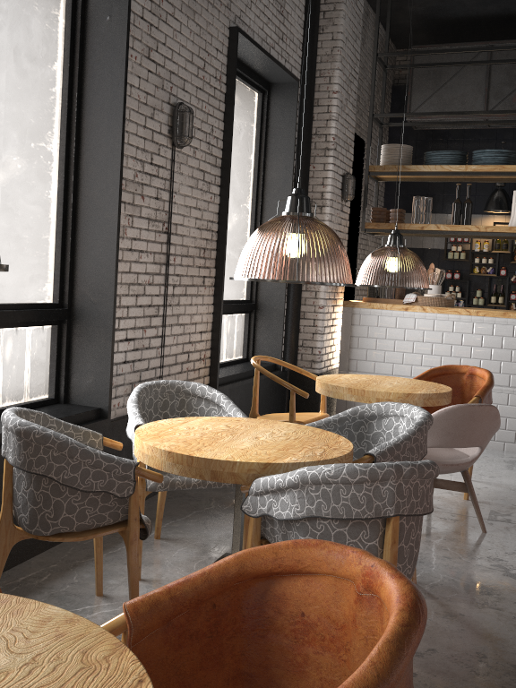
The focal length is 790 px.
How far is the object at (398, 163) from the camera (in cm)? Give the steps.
Edges: (379, 163), (412, 163)
Real size: about 35.7 cm
Size in the image = 412 - 379 = 33 px
Distance from the camera = focal length * real size / size in the image = 790 * 35.7 / 33 = 854.6 cm
